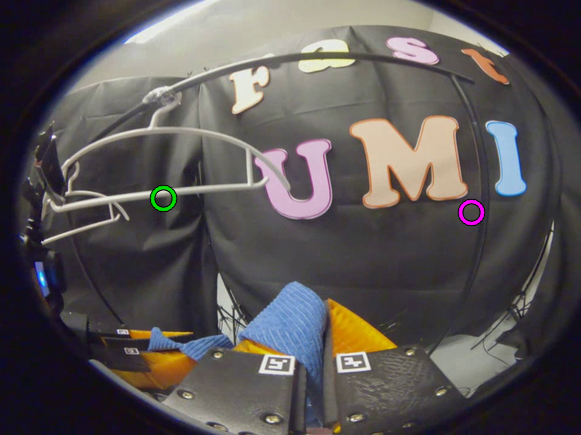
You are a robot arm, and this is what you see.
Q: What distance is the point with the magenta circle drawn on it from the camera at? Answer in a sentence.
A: The camera is 16.2in from the point with the magenta circle drawn on it.
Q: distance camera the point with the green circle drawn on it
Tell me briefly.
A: 26.8in or so.
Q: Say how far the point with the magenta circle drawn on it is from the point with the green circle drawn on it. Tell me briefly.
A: Looks like 45.1in.
